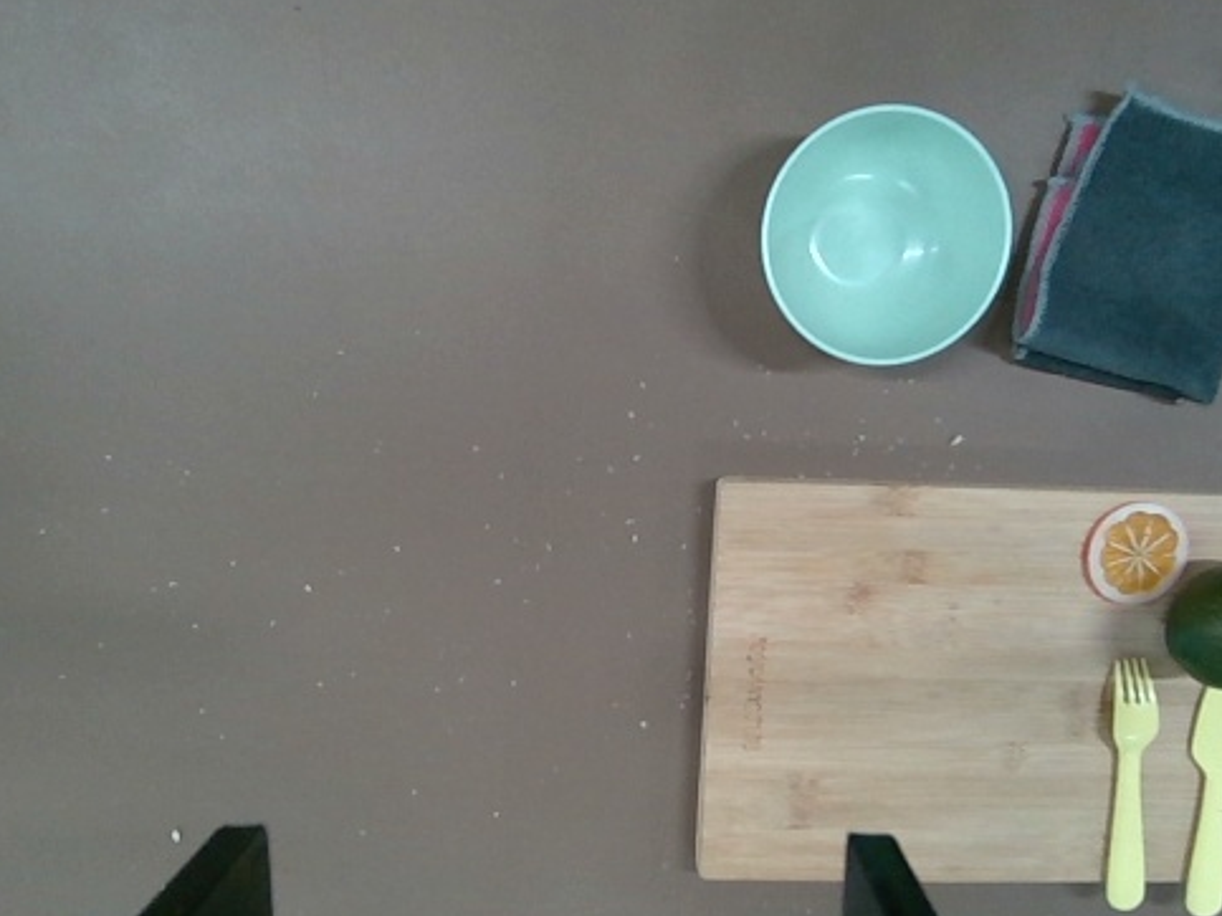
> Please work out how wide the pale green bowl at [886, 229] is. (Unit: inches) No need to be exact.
5 inches
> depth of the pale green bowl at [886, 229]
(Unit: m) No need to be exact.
0.50 meters
